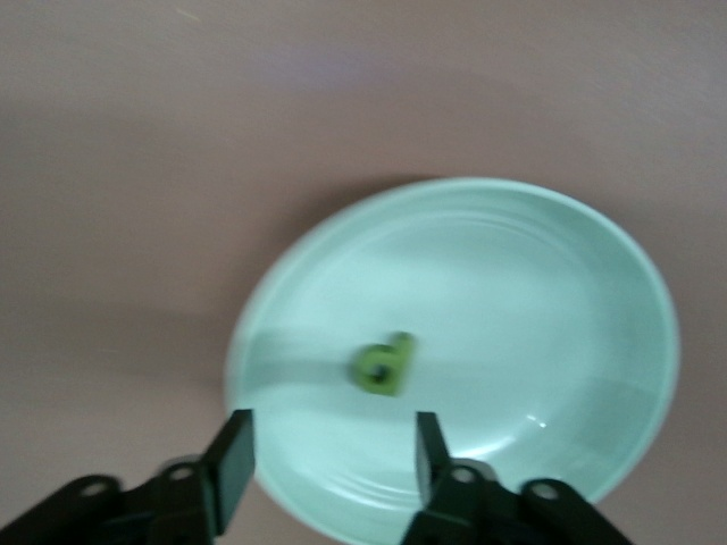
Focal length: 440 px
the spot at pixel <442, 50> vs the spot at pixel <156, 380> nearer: spot at pixel <442, 50>
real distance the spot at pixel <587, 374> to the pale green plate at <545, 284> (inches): 2
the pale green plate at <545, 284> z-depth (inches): 8
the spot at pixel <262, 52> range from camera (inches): 7
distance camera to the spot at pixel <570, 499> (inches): 4
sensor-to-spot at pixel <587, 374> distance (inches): 9
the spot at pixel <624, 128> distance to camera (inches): 7
